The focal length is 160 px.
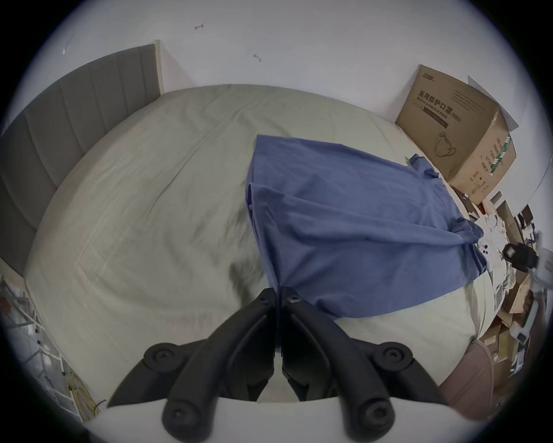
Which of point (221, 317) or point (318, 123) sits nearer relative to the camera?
point (221, 317)

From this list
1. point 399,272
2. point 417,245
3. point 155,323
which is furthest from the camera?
point 417,245

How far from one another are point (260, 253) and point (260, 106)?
487mm

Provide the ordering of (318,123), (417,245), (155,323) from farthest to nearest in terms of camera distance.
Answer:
(318,123) → (417,245) → (155,323)

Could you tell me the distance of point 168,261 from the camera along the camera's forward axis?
0.160 m

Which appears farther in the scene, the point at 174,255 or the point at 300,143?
the point at 300,143

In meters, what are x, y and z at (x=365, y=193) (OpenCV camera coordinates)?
(0.160, -0.052, 0.265)

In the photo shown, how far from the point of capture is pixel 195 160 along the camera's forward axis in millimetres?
258

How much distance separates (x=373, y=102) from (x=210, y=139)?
1.007m

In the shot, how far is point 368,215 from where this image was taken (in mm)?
232

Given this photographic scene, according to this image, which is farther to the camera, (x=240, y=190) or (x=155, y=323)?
(x=240, y=190)

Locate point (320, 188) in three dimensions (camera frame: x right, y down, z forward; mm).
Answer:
(69, -54, 252)

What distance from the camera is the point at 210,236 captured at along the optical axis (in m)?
0.185

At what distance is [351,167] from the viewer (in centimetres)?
30.5

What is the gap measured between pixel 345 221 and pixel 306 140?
8.06 inches

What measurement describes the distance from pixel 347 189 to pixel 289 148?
13.5 cm

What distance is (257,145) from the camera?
0.294m

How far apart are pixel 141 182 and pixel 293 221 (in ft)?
0.884

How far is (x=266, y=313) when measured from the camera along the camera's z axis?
0.078 m

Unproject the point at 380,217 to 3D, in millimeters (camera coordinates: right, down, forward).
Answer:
(171, -8, 235)

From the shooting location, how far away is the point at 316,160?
29.2 centimetres

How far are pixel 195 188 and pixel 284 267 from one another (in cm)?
17.0

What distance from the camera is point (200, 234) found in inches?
7.27
